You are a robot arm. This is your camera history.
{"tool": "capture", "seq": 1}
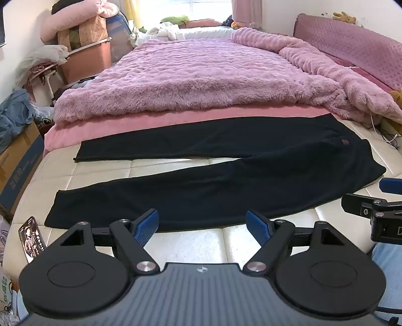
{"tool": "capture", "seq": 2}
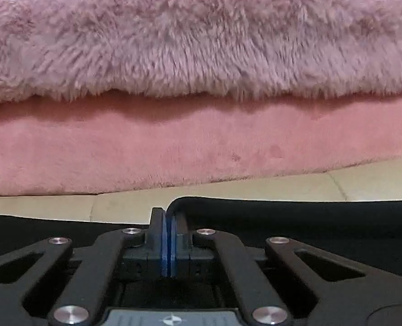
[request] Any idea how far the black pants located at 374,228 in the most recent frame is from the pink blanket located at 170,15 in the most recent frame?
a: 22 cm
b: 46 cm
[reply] a: 22 cm
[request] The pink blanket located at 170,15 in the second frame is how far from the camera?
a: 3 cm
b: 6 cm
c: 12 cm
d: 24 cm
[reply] d: 24 cm
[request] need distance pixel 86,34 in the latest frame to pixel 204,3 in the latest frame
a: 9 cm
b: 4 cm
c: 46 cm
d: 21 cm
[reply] a: 9 cm
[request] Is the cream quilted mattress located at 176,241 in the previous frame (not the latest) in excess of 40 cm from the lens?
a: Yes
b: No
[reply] b: No
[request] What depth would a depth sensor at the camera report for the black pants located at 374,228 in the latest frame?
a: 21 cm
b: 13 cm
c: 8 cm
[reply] a: 21 cm
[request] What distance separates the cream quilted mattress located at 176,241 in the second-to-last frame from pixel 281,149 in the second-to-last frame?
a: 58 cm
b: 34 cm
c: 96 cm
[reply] b: 34 cm
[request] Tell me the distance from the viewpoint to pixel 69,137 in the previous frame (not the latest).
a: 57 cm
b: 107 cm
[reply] a: 57 cm
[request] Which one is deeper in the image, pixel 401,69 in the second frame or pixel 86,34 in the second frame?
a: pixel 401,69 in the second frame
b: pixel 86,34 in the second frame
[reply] a: pixel 401,69 in the second frame
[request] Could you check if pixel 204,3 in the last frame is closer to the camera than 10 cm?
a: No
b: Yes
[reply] a: No
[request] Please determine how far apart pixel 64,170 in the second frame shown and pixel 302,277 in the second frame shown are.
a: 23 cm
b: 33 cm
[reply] a: 23 cm
